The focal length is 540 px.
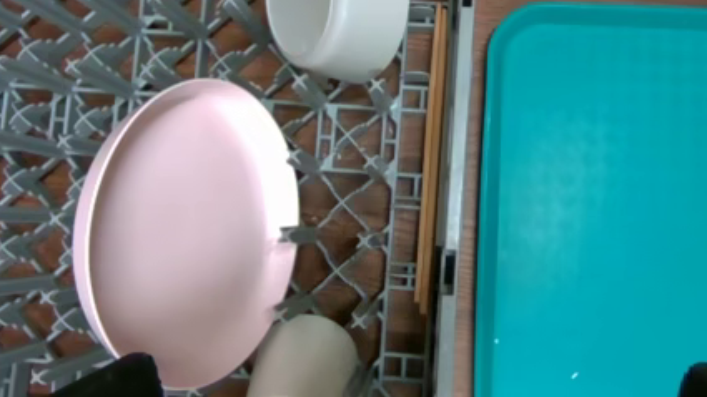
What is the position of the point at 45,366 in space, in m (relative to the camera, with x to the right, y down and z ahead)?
(-0.239, 0.132, 0.457)

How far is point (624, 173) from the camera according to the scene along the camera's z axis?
1.374 feet

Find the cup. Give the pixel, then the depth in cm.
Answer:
[296,392], 34.2 cm

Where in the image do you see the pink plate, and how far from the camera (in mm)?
(190, 248), 345 mm

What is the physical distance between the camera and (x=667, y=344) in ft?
1.339

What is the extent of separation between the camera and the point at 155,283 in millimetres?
321

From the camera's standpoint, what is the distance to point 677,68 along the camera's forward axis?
1.367 ft

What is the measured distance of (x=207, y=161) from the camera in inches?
13.94

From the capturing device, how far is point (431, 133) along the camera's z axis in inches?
16.66

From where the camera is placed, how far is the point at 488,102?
0.424 m

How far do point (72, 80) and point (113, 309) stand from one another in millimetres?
259

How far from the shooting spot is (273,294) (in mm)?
401

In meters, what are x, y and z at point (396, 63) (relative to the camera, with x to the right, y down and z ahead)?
(0.036, -0.111, 0.442)

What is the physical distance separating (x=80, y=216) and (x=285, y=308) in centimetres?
16.9

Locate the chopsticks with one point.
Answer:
(433, 142)

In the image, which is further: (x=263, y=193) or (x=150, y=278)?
(x=263, y=193)

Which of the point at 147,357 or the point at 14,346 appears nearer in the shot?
the point at 147,357

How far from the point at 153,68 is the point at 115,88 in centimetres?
3.4

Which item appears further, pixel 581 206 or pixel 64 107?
pixel 64 107

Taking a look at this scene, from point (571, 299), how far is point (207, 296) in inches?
10.86
